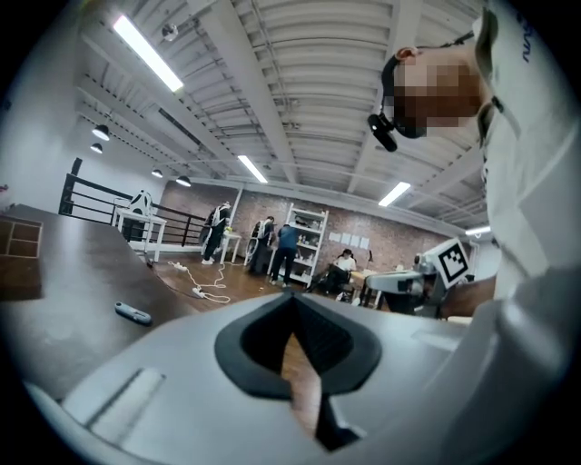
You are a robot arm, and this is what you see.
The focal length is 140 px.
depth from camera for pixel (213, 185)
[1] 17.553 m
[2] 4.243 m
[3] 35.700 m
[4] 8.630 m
2
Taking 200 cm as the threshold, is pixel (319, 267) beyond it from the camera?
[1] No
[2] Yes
2
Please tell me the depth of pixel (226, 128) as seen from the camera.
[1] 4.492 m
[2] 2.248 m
2
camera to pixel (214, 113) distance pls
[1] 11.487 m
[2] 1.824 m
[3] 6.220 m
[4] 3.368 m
2
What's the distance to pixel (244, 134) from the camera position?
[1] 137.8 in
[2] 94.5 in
2
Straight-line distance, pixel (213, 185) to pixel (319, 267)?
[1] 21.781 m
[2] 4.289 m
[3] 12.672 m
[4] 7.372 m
2
